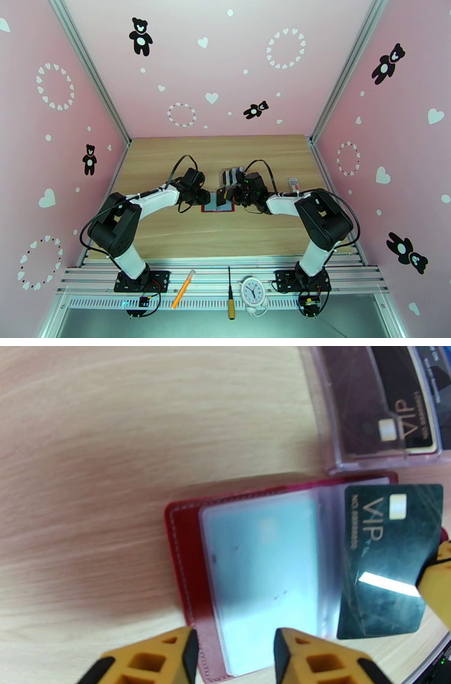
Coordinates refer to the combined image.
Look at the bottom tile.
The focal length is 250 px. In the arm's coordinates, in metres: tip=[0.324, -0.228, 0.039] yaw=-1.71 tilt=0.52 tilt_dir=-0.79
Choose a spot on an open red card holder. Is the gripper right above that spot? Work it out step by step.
Open red card holder: at (182, 567)
Going straight down, the gripper lands at: (219, 611)
Gap right in the picture ≈ -0.016 m
Gap up in the picture ≈ 0.024 m
Picture right, in the arm's axes = (cos(yaw), sin(yaw)) = (cos(-1.71), sin(-1.71)) = (-0.139, -0.990)
Picture up, in the arm's axes = (-sin(yaw), cos(yaw)) = (0.990, -0.139)
Move = gap right * picture right + gap up * picture up = -0.016 * (-0.139, -0.990) + 0.024 * (0.990, -0.139) = (0.026, 0.013) m
Target = tip + move = (0.324, -0.228) + (0.026, 0.013) = (0.350, -0.215) m
Length of the move = sqrt(0.026^2 + 0.013^2) = 0.029 m
Lined up (within 0.02 m)? 0.029 >= 0.02, so no
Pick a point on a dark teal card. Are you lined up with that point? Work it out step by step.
Dark teal card: at (388, 567)
Going straight down, the gripper lands at: (219, 611)
Gap right in the picture ≈ 0.079 m
Gap up in the picture ≈ 0.021 m
Picture right, in the arm's axes = (cos(yaw), sin(yaw)) = (cos(-1.71), sin(-1.71)) = (-0.139, -0.990)
Picture up, in the arm's axes = (-sin(yaw), cos(yaw)) = (0.990, -0.139)
Move = gap right * picture right + gap up * picture up = 0.079 * (-0.139, -0.990) + 0.021 * (0.990, -0.139) = (0.010, -0.081) m
Target = tip + move = (0.324, -0.228) + (0.010, -0.081) = (0.334, -0.309) m
Length of the move = sqrt(0.010^2 + (-0.081)^2) = 0.082 m
Lined up (within 0.02 m)? 0.082 >= 0.02, so no
